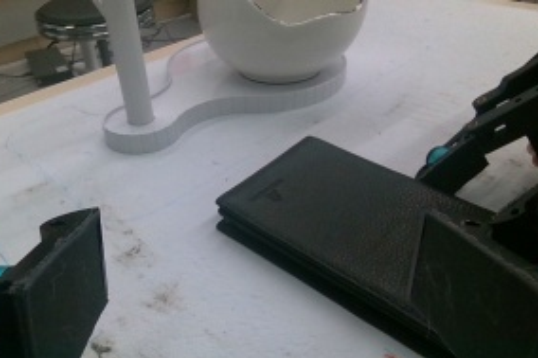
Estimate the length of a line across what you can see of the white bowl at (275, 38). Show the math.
Physical span ≈ 11.2 cm
Edge pixels: (209, 41), (351, 41)
Span in pixels = 351 - 209 = 142 px
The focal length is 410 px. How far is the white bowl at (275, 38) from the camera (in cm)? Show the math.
Distance = focal length · physical span / span in pixels = 410 · 11.2 / 142 = 32.3 cm
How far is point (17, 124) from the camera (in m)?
0.35
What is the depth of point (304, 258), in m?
0.20
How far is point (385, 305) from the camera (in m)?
0.18
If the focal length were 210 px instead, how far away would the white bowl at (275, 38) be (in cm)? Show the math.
Distance = focal length · physical span / span in pixels = 210 · 11.2 / 142 = 16.6 cm
